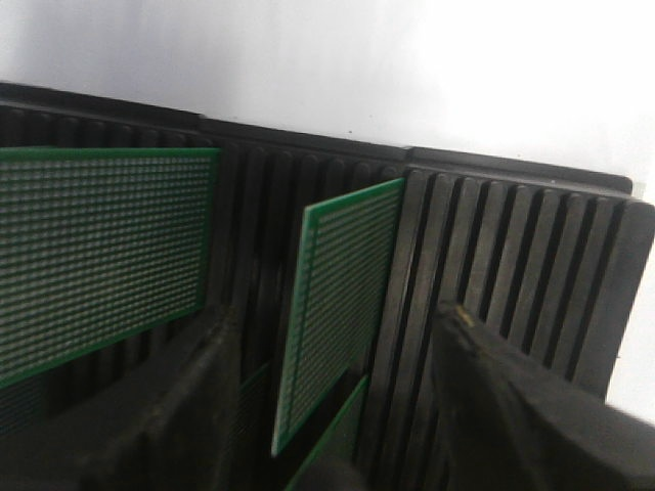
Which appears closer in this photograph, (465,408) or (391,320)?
(465,408)

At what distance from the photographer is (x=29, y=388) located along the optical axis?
18.8 cm

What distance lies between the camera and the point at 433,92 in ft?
0.672

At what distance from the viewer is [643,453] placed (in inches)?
2.45

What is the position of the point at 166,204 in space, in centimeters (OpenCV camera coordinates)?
(-5.1, -0.6, 15.9)

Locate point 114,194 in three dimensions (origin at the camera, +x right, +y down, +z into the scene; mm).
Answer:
(-60, -8, 142)

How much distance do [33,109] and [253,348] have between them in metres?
0.115

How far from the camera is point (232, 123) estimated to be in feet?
0.659

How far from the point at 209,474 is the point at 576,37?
0.201 meters

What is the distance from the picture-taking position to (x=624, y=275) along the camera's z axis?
17.7 cm

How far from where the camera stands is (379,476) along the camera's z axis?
19.4 cm

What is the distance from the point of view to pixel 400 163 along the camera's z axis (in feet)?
0.595

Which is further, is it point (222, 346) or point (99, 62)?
point (99, 62)

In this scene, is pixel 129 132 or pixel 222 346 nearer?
pixel 222 346

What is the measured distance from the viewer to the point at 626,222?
0.174m

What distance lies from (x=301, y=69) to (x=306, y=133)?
2.6cm

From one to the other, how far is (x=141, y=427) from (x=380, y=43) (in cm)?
17.3

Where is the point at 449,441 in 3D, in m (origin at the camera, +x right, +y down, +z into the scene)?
(0.026, 0.047, 0.108)

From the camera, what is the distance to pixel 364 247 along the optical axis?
15.0cm

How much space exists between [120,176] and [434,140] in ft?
0.403

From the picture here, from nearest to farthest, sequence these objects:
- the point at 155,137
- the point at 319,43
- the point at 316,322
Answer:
the point at 316,322, the point at 155,137, the point at 319,43

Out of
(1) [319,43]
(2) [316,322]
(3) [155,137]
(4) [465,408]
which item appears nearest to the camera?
(4) [465,408]

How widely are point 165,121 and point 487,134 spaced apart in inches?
5.17
